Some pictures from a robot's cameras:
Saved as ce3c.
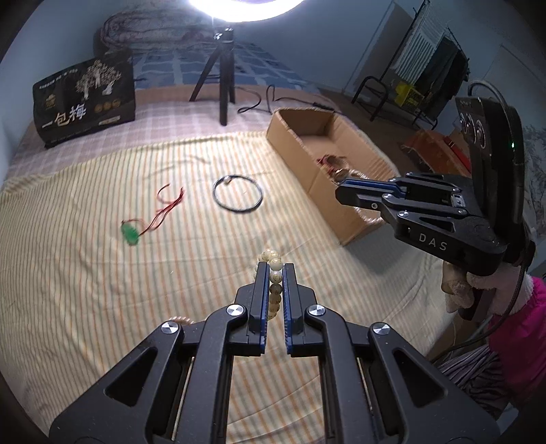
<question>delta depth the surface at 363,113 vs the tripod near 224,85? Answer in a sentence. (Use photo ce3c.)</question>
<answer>Depth-wise, the surface at 363,113 exceeds the tripod near 224,85 by 1.362 metres.</answer>
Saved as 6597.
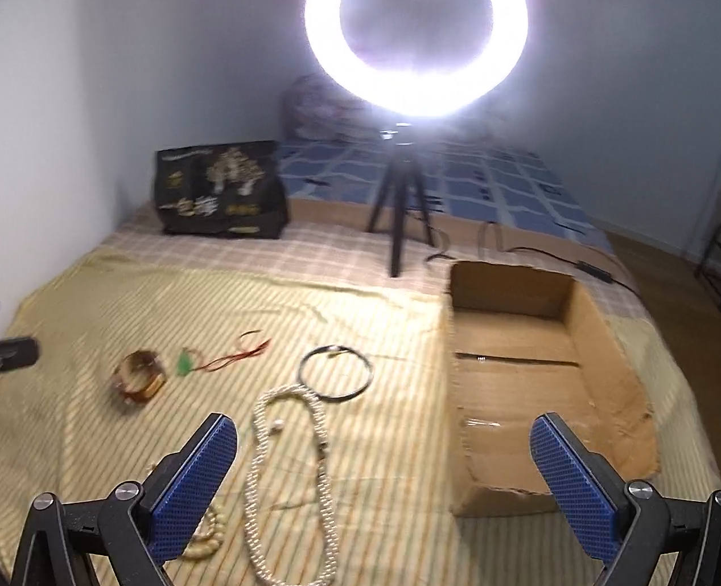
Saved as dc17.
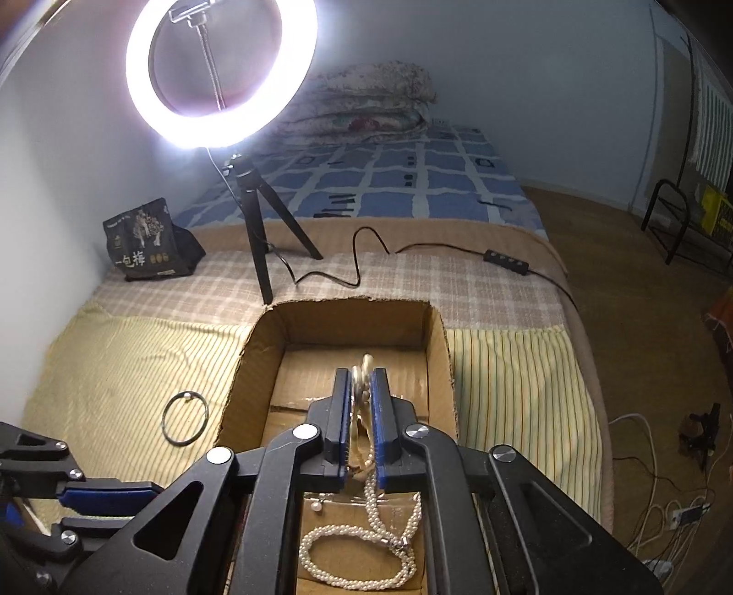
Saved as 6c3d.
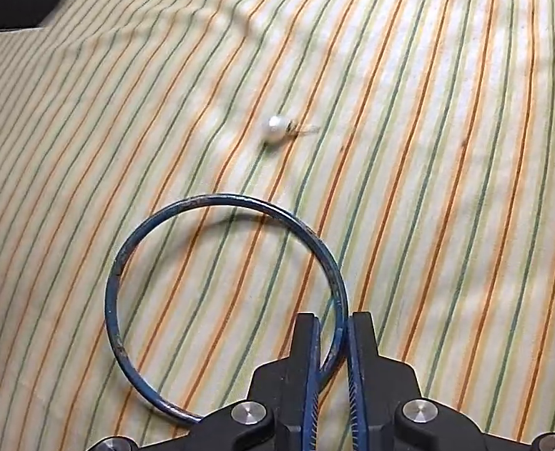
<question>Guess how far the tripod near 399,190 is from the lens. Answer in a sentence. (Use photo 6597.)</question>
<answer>Looking through the camera, the tripod near 399,190 is about 0.450 metres away.</answer>
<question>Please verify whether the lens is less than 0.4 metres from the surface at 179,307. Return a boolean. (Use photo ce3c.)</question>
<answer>true</answer>
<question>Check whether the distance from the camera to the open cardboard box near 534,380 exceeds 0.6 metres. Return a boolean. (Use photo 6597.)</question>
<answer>false</answer>
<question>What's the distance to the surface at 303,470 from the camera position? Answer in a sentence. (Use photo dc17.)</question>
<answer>In camera coordinates, the surface at 303,470 has a depth of 0.066 metres.</answer>
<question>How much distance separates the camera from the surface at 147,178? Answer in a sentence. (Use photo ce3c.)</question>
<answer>The surface at 147,178 sits 0.261 metres from the camera.</answer>
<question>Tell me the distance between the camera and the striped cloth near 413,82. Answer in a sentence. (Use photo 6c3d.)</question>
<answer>Seen from the camera, the striped cloth near 413,82 lies at a depth of 0.141 metres.</answer>
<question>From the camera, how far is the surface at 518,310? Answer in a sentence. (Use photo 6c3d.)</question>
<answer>The range from the camera to the surface at 518,310 is 0.107 metres.</answer>
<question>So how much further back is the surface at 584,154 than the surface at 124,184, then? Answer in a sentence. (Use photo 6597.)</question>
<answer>Compared with the surface at 124,184, the surface at 584,154 is farther from the lens by 0.807 metres.</answer>
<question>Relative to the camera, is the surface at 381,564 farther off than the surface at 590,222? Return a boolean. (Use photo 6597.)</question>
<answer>false</answer>
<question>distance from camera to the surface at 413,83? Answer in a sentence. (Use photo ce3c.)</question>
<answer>From the lens, the surface at 413,83 is about 1.513 metres away.</answer>
